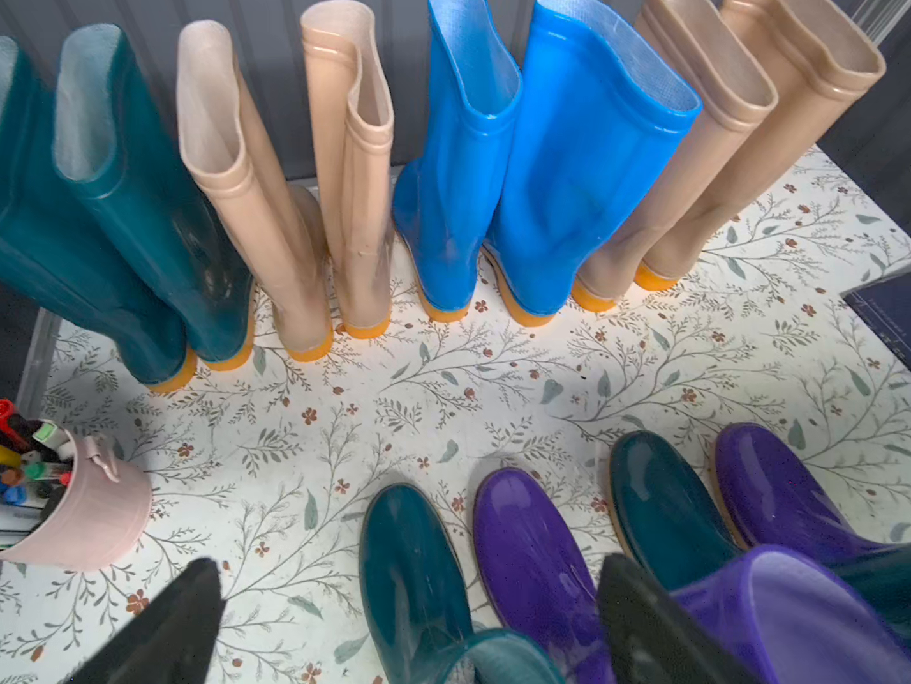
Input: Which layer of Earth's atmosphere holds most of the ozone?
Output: The stratosphere
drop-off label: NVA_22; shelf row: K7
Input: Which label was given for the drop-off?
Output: NVA_22
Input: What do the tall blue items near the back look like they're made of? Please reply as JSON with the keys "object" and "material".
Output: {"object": "blue boots", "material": "glossy rubber or plastic"}
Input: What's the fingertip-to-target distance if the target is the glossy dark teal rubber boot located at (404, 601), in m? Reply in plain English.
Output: Approximately 0.266 m.
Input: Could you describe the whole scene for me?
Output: Tall, shiny boots in teal, beige and blue stand in a row along the back of a surface covered in a white floral pattern, in front of a dark grey panel. More boots in teal and purple are in the foreground, pointing toward the back row. A pink cup full of pens and other items sits on the left, and two blurry dark gripper fingers show at the bottom edge.
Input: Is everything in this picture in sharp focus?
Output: No, the dark gripper fingers at the bottom are blurry, while the boots farther back look fairly clear.
